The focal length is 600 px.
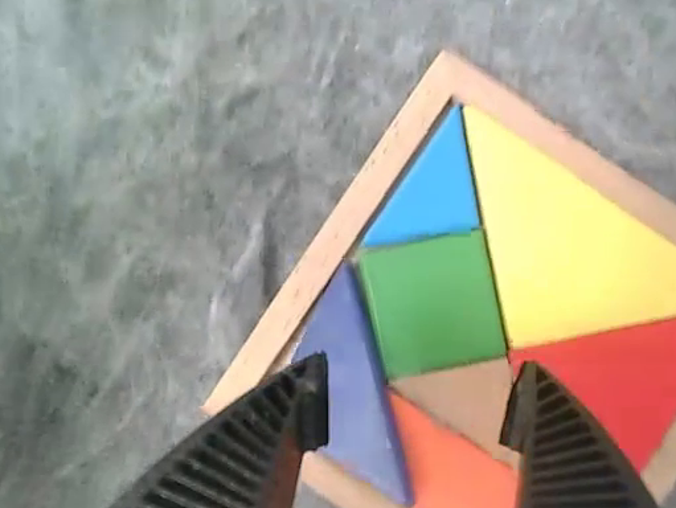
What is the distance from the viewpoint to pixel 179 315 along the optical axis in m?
0.18

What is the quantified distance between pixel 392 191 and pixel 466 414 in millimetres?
68

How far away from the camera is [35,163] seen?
0.620 ft

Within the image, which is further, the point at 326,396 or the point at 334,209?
the point at 334,209

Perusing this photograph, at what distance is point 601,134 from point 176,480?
151 millimetres

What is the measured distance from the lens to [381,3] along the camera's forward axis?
18.4 cm

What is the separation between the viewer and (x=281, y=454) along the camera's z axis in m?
0.10

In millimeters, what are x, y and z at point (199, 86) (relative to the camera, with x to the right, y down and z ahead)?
(-42, -51, 187)

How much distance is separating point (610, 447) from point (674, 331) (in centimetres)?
8.4

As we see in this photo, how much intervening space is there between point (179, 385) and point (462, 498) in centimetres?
8.9

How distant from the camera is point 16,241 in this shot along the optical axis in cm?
18.8

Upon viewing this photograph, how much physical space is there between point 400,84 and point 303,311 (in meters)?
0.07

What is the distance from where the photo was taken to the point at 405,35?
0.18 metres

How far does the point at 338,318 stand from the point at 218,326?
37mm

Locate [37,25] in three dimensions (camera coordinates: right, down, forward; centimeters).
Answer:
(-9.3, -7.0, 19.2)

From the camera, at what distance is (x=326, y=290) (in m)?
0.18

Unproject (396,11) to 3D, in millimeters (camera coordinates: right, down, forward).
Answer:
(18, -73, 184)

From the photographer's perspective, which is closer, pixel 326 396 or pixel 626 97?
pixel 326 396

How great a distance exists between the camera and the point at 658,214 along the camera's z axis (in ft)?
0.55

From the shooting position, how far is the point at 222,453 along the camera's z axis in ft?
0.32

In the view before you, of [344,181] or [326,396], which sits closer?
[326,396]
